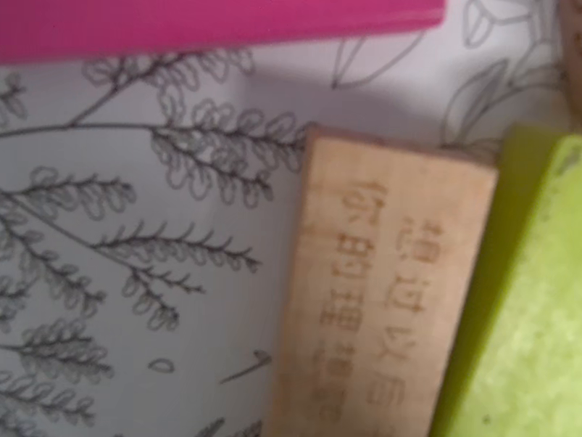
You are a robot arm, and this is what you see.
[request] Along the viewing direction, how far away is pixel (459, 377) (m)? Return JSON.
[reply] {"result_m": 0.071}
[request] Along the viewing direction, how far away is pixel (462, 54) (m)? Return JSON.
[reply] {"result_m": 0.072}
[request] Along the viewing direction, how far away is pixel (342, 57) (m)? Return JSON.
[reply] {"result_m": 0.072}
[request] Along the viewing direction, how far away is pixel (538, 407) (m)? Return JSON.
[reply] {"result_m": 0.071}
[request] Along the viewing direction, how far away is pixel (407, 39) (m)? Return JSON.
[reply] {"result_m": 0.072}
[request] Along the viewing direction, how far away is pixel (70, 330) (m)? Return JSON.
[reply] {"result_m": 0.083}
